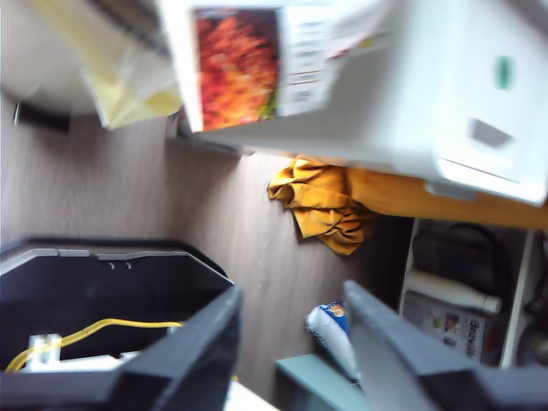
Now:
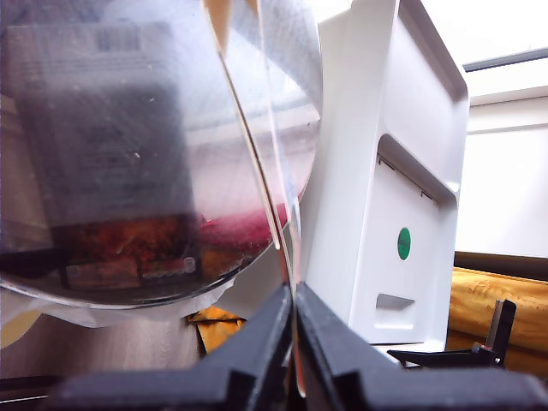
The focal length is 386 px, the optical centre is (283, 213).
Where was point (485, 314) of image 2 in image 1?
out of view
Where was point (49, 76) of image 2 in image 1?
out of view
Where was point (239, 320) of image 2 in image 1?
[332, 210]
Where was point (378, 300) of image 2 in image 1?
[472, 127]
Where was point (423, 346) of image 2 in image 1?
[518, 188]
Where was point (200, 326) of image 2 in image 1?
[296, 212]
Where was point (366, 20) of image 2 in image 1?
out of view
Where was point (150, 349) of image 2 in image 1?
[254, 228]
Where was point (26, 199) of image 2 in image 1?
out of view
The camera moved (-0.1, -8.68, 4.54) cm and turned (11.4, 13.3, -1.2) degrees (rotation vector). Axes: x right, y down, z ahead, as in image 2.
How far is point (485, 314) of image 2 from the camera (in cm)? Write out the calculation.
In image 1: out of view, so can't triangulate
Depth ≈ 65.1 cm
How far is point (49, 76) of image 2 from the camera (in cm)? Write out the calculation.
In image 1: out of view, so can't triangulate
Depth ≈ 15.6 cm
